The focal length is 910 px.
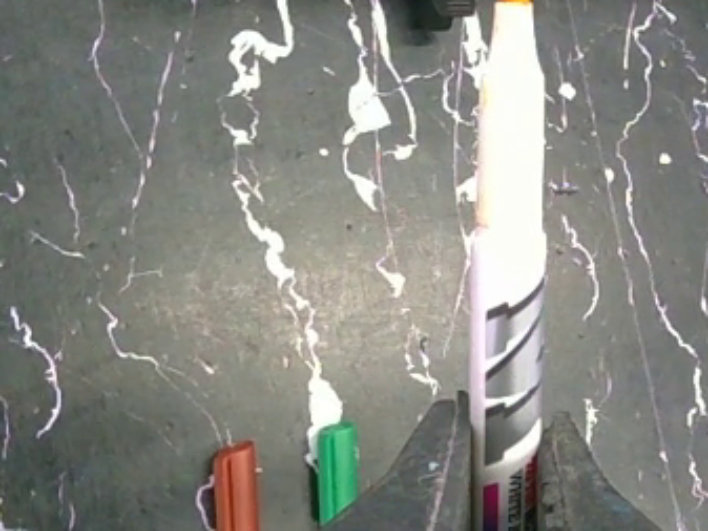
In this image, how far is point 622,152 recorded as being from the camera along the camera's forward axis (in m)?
0.348

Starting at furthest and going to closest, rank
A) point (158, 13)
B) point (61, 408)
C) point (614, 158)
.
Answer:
point (614, 158) → point (158, 13) → point (61, 408)

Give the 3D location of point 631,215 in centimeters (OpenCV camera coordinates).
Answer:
(10.9, -2.0, 34.5)

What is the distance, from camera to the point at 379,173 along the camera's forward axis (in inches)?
12.86

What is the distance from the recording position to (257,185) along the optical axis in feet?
1.043

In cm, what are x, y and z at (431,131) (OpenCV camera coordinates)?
(2.9, -4.9, 33.3)

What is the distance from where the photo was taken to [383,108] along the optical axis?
331mm

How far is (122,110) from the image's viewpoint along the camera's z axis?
313 millimetres

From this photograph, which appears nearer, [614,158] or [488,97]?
[488,97]

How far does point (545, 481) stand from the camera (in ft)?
0.359

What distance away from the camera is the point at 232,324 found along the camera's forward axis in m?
0.310

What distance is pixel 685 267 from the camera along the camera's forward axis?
13.67 inches

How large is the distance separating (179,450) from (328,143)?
0.374ft

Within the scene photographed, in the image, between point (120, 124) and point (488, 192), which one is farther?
point (120, 124)

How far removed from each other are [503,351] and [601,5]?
0.275 m

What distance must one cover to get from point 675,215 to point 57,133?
0.735ft

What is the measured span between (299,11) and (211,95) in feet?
0.144

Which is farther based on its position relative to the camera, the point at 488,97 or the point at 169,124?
the point at 169,124

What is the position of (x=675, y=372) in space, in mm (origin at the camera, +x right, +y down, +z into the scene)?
(126, 42, 340)

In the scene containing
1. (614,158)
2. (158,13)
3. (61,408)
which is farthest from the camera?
(614,158)

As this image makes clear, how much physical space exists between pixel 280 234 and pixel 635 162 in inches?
5.56

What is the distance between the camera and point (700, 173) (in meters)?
0.354

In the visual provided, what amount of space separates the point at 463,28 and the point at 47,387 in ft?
0.619
